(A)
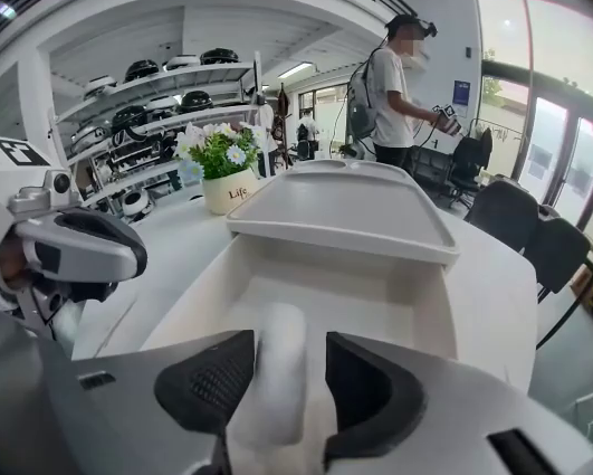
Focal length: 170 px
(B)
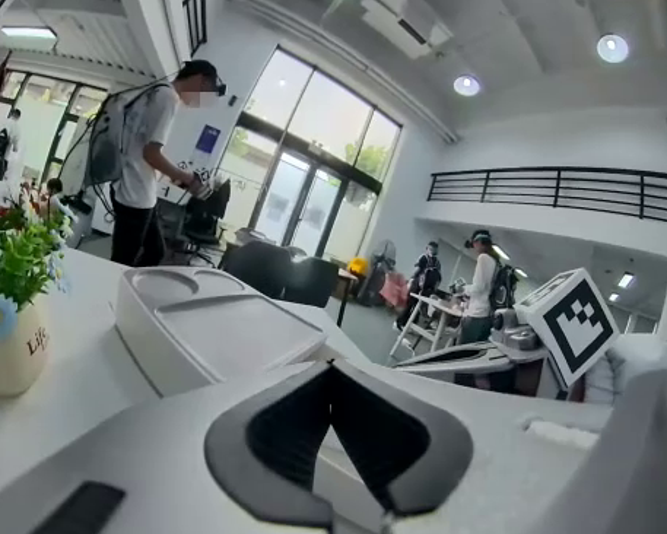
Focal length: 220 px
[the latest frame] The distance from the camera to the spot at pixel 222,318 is 26.2cm.
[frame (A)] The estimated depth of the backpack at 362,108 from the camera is 87.0cm.
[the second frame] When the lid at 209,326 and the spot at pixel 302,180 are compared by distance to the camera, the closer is the lid at 209,326.
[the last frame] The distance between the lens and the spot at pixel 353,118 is 425.1cm.
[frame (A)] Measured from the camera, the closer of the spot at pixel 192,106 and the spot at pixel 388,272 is the spot at pixel 388,272.
